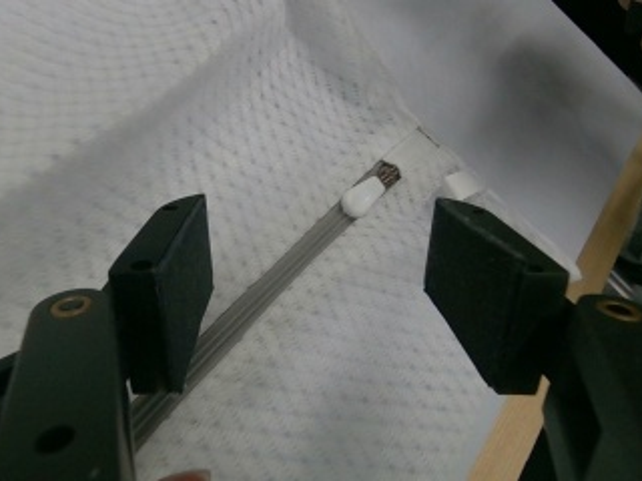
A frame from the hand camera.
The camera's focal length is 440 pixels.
Question: Give a pixel on the zipper, and its distance along the optical axis in centimeters. Don't guess: give can't see it if it isn't shown.
Answer: (287, 271), 15.4 centimetres

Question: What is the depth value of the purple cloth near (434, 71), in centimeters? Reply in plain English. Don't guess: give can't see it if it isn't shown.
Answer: can't see it

